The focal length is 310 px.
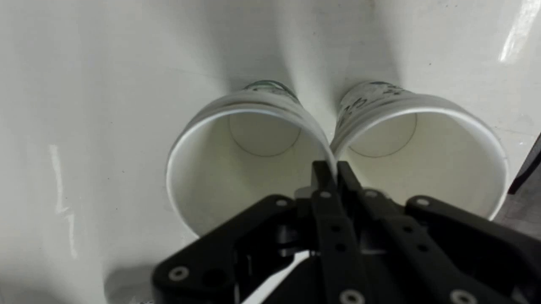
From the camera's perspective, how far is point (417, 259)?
83mm

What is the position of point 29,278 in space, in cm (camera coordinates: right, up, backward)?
(-34.3, -17.7, -43.8)

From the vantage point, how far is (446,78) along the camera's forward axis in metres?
0.266

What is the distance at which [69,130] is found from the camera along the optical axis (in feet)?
1.092

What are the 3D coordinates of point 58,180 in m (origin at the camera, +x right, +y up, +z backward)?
(-0.250, -0.032, -0.361)

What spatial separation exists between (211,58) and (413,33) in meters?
0.175

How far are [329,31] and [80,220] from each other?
35.9 cm

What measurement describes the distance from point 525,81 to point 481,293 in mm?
268

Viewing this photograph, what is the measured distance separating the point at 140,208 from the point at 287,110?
0.271 m

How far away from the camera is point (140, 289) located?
79mm

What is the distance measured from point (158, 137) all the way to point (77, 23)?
127 mm

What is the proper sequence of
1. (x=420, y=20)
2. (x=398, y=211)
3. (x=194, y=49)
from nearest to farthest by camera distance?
(x=398, y=211)
(x=420, y=20)
(x=194, y=49)

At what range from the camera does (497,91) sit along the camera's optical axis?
0.873 feet

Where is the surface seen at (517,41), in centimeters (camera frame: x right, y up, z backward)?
(19.6, 9.0, -24.9)

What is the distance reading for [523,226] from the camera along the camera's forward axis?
1.324 metres

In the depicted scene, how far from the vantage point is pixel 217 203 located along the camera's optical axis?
203 mm

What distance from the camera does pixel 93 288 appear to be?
0.428 meters

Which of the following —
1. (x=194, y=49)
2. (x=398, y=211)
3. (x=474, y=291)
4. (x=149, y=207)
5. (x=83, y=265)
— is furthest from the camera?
(x=83, y=265)

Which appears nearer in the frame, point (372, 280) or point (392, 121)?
point (372, 280)

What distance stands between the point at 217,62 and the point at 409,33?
16.7 cm

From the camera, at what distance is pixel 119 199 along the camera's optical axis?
35.9cm

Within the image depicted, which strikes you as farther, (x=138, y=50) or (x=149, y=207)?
(x=149, y=207)

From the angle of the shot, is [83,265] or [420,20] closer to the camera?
[420,20]
